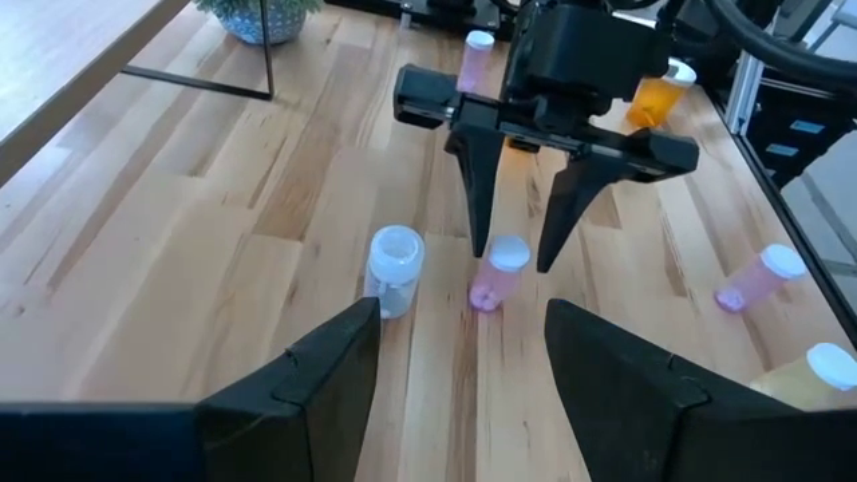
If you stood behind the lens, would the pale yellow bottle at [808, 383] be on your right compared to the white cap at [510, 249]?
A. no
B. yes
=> B. yes
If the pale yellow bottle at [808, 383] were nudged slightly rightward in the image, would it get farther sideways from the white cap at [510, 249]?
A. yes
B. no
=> A. yes
